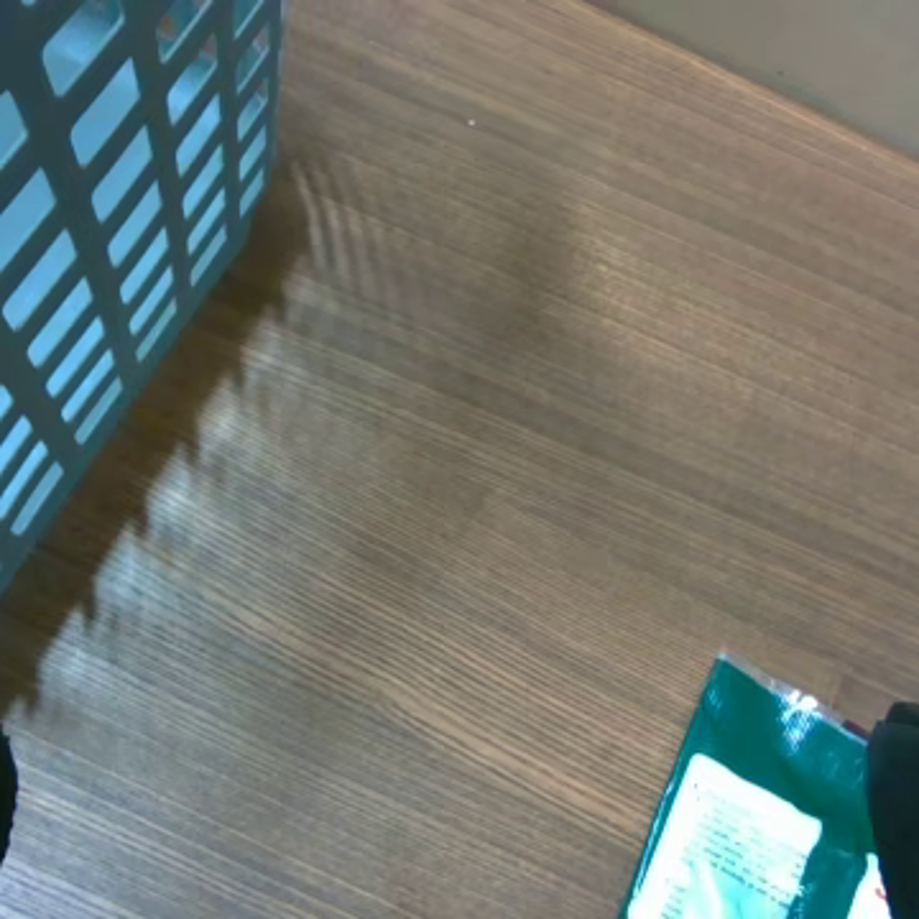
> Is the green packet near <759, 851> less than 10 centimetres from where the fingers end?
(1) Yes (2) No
(2)
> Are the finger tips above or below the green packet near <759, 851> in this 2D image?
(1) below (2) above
(2)
